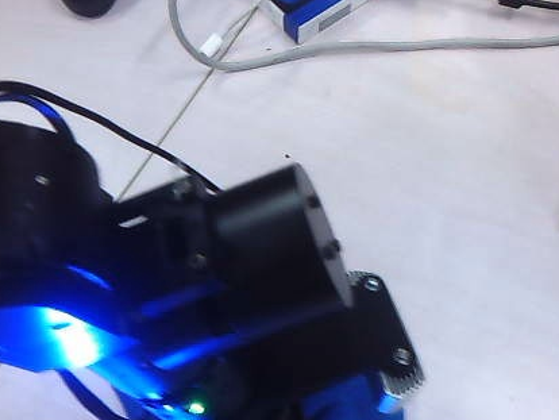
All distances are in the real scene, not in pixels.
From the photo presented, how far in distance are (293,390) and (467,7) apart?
1.438 ft

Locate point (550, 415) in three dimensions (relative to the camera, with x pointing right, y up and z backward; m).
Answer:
(0.180, -0.137, -0.395)

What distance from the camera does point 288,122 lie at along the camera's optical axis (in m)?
0.518

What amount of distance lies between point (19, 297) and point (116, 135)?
36.1 cm

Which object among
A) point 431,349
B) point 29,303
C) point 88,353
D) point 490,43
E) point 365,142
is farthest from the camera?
point 490,43

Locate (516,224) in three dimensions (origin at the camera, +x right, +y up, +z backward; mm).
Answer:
(184, -11, -466)

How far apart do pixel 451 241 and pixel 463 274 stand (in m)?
0.029

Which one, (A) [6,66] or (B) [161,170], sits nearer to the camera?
(B) [161,170]

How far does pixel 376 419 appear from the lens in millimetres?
365

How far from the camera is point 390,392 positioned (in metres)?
0.286

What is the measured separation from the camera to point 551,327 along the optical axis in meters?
0.425

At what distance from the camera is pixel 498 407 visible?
39.9cm

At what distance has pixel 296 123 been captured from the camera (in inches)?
20.35

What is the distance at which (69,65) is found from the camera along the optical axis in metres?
0.550

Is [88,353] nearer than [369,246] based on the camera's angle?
Yes

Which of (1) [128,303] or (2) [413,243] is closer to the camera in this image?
(1) [128,303]

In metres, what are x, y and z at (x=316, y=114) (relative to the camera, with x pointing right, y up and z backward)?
(0.032, 0.081, -0.522)

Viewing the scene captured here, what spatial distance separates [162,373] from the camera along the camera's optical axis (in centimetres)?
23.9

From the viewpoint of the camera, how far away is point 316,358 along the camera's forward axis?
0.289m

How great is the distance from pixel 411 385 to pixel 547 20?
428mm

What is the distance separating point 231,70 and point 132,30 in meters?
0.100

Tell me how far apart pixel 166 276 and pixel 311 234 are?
5.0 centimetres

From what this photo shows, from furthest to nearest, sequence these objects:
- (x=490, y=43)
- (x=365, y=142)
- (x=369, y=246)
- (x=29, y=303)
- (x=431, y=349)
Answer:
(x=490, y=43)
(x=365, y=142)
(x=369, y=246)
(x=431, y=349)
(x=29, y=303)
